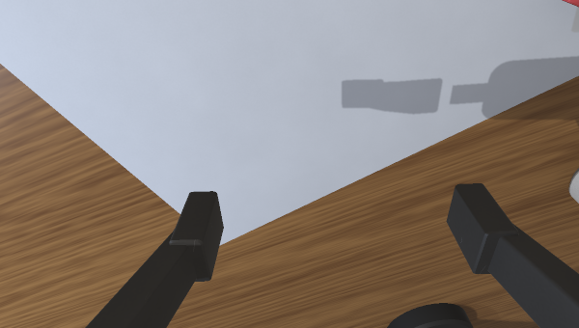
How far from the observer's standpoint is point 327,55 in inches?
7.31

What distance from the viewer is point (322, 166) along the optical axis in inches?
9.24

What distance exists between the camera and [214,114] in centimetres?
20.2

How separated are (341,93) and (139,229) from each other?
17.0 centimetres

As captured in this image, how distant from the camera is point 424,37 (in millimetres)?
184

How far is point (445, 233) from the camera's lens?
29.5 cm

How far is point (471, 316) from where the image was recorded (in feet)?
1.29

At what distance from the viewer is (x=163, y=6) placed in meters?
0.16

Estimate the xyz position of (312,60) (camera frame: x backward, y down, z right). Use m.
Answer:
(-0.187, -0.056, 0.012)

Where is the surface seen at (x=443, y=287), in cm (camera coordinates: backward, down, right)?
(-35.0, 12.1, 15.1)

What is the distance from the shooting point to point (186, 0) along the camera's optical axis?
162 millimetres

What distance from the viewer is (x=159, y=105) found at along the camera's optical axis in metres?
0.20

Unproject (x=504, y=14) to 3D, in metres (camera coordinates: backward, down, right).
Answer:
(-0.180, -0.079, 0.113)

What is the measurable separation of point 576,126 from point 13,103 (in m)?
0.34
